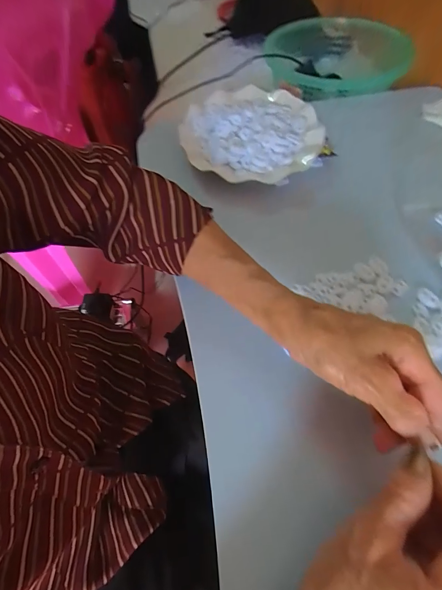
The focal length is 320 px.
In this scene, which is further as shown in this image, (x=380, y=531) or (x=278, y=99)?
(x=278, y=99)

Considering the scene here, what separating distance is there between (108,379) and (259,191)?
0.957 ft

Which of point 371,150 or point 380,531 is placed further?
point 371,150

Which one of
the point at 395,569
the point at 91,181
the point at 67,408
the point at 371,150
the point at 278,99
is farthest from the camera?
the point at 278,99

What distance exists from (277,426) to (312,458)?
3.8cm

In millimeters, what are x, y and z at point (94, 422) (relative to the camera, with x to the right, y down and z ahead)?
(-123, 124, 310)

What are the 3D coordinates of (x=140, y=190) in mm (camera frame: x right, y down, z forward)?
(-74, -96, 291)

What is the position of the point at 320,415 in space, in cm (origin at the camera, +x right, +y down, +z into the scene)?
(8.5, 10.3, 27.4)

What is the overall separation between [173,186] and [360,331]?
0.668 feet

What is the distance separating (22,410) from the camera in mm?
233

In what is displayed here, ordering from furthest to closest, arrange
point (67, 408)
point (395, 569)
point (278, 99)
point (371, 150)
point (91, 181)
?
point (278, 99) > point (371, 150) > point (67, 408) > point (91, 181) > point (395, 569)

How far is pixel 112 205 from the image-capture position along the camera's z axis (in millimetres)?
286

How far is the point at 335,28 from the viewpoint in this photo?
0.56 meters

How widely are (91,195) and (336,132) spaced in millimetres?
332

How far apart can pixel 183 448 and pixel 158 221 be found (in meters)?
0.31

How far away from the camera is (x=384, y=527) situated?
0.555ft

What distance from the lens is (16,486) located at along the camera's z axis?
0.749ft

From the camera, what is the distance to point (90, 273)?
4.223 feet

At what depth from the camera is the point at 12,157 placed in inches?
8.12

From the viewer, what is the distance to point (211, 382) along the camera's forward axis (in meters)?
0.32

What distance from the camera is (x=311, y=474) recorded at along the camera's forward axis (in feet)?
0.84

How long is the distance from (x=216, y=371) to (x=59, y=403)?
5.79 inches

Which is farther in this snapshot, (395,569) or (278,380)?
(278,380)
